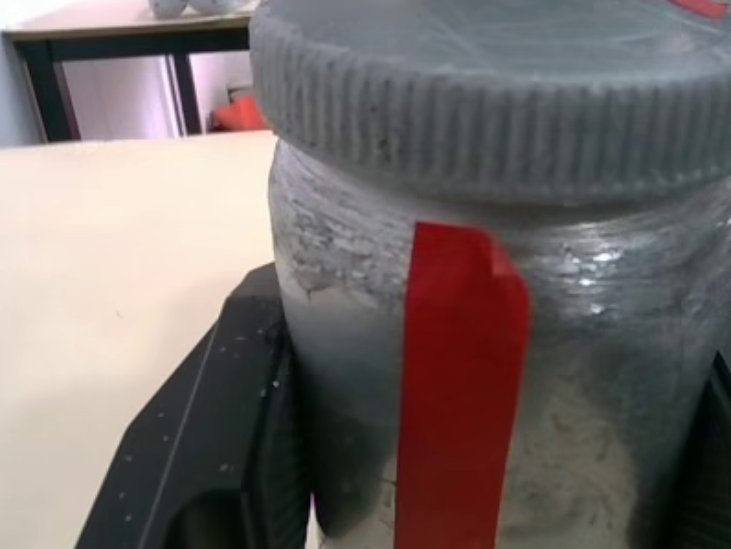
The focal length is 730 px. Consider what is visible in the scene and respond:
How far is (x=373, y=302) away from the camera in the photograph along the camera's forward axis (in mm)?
61

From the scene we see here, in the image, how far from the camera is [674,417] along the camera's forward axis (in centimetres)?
6.5

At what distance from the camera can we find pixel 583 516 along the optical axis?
68 millimetres

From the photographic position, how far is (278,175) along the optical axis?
0.220ft

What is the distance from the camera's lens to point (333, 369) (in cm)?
6.7

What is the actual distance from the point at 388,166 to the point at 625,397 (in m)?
0.028

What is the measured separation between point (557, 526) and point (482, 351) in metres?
0.021

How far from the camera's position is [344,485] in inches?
2.88

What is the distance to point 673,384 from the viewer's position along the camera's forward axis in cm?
6.3

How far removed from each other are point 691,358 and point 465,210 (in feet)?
0.084

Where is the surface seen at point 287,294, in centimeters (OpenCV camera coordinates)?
(-0.7, 0.2, 7.0)

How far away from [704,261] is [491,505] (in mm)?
29

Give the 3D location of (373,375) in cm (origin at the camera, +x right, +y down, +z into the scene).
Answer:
(0.1, 0.9, 6.4)

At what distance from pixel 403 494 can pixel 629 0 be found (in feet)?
0.170

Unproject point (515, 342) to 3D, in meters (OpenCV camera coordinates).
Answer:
(0.012, 0.005, 0.058)

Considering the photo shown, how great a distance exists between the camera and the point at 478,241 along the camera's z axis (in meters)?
0.056

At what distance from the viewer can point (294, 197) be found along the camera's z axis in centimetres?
6.4
